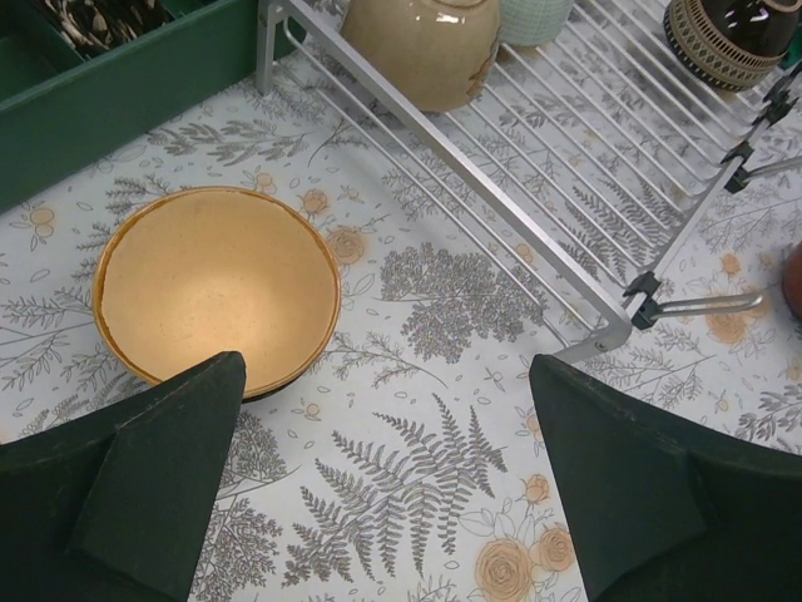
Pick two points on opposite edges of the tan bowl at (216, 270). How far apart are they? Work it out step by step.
True size ~ 11.2 cm
Edges: (97, 270), (338, 308)
Size in the image = sqrt((338 - 97)**2 + (308 - 270)**2) = 244 px
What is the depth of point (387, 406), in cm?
32.1
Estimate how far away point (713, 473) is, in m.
0.067
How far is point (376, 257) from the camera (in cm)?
35.1
